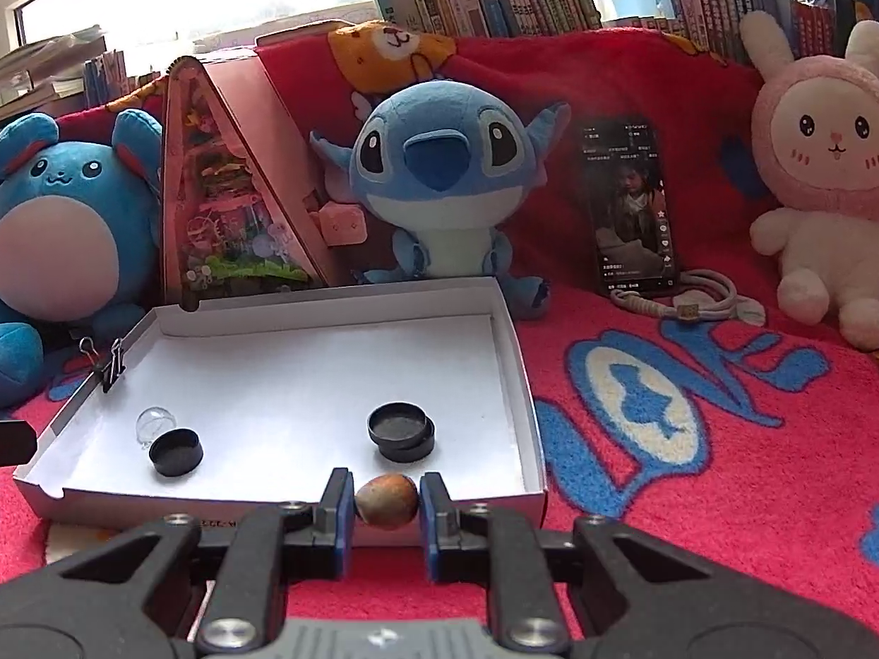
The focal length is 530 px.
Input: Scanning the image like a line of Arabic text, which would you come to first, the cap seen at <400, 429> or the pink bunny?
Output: the pink bunny
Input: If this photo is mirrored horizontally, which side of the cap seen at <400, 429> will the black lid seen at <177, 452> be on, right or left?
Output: right
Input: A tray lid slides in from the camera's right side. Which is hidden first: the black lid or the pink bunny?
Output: the pink bunny
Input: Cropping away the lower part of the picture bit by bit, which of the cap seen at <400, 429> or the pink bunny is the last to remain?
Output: the pink bunny
